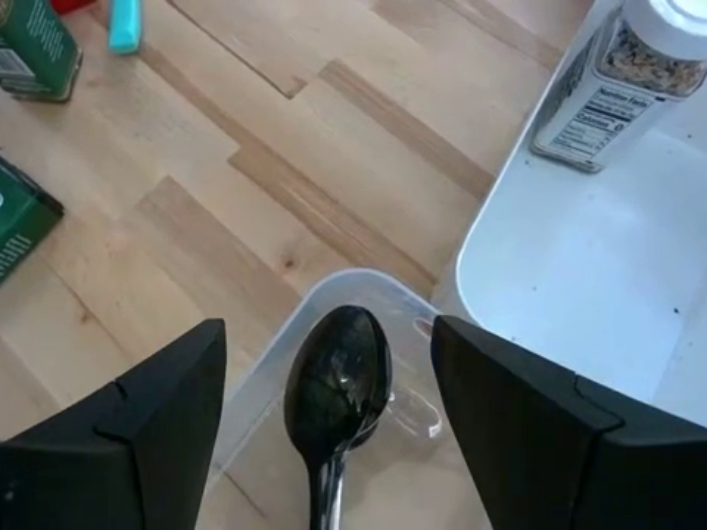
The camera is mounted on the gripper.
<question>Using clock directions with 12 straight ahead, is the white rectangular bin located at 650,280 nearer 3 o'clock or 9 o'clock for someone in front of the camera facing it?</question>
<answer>9 o'clock</answer>
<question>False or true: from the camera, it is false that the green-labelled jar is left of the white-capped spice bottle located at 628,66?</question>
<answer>false</answer>
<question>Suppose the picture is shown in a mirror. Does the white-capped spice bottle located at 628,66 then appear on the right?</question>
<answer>no</answer>
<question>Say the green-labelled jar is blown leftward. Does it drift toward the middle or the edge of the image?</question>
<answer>the edge</answer>
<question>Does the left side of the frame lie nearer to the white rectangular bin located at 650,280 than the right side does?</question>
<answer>no</answer>
